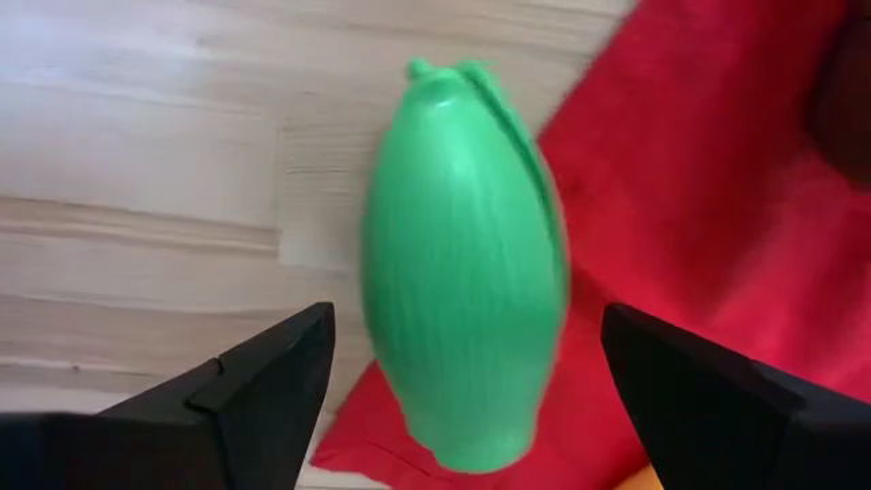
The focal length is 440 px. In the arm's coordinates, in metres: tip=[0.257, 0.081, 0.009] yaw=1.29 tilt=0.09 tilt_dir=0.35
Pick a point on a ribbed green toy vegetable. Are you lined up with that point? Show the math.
Ribbed green toy vegetable: pixel (464, 253)
Spot straight below the gripper: (479, 325)
Gap right in the image ≈ -0.006 m
Gap up in the image ≈ 0.027 m
Image right, in the arm's axes = (cos(yaw), sin(yaw)) = (cos(1.29), sin(1.29)) = (0.277, 0.961)
Image up, in the arm's axes = (-sin(yaw), cos(yaw)) = (-0.961, 0.277)
Move = gap right × image right + gap up × image up = -0.006 × (0.277, 0.961) + 0.027 × (-0.961, 0.277) = (-0.028, 0.002) m
New position = tip + move = (0.257, 0.081) + (-0.028, 0.002) = (0.229, 0.083) m
Length of the move = √((-0.028)² + 0.002²) = 0.028 m
Lined up (within 0.02 m)? 0.028 ≥ 0.02, so no
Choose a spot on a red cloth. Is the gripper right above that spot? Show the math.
Red cloth: pixel (717, 223)
Spot straight below the gripper: (479, 325)
Gap right in the image ≈ 0.072 m
Gap up in the image ≈ 0.017 m
Image right, in the arm's axes = (cos(yaw), sin(yaw)) = (cos(1.29), sin(1.29)) = (0.277, 0.961)
Image up, in the arm's axes = (-sin(yaw), cos(yaw)) = (-0.961, 0.277)
Move = gap right × image right + gap up × image up = 0.072 × (0.277, 0.961) + 0.017 × (-0.961, 0.277) = (0.004, 0.074) m
New position = tip + move = (0.257, 0.081) + (0.004, 0.074) = (0.261, 0.155) m
Length of the move = √(0.004² + 0.074²) = 0.074 m
Lined up (within 0.02 m)? 0.074 ≥ 0.02, so no
